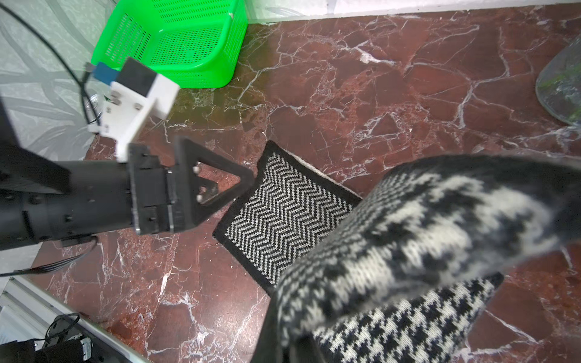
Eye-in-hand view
Query: Find out if the point at (216, 208) is farther than 0.09 m from the camera
Result: Yes.
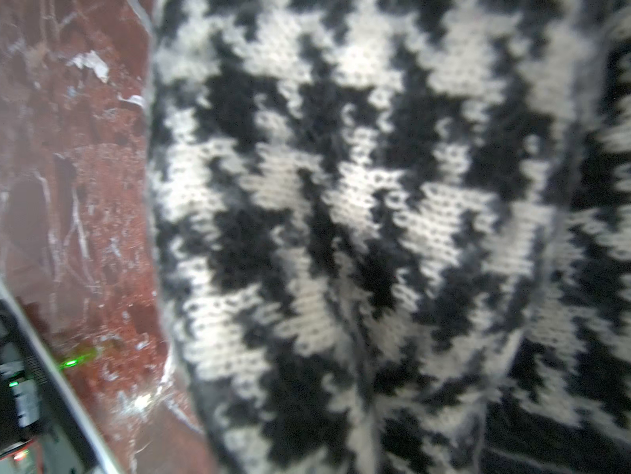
Query: Find out if the point at (37, 377) is farther than 0.1 m from the camera
Result: Yes.
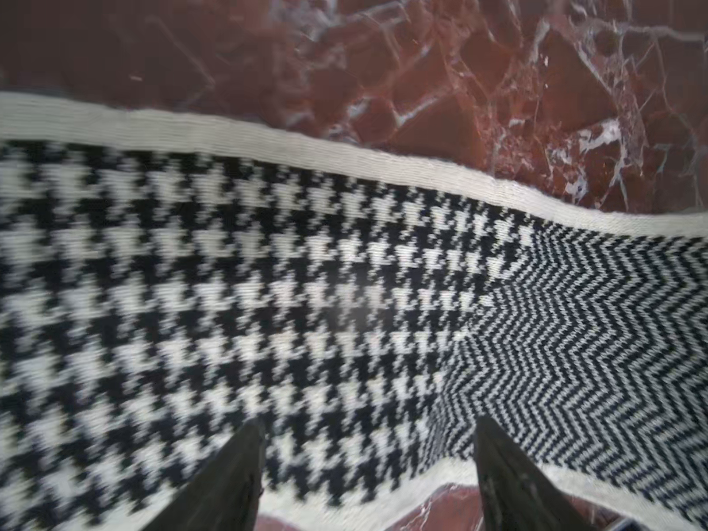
Query: Find out if the point at (228, 151) is farther than 0.2 m from the camera
Result: No.
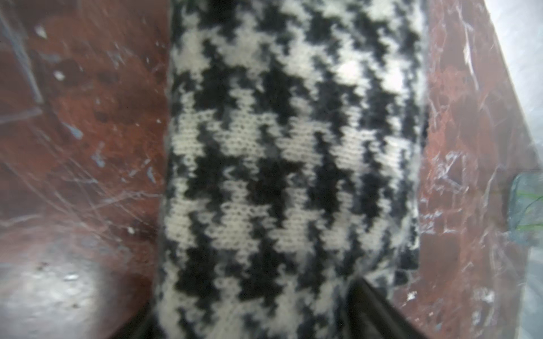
Query: Find out if the point at (433, 39) is farther than 0.1 m from the camera
Result: Yes.
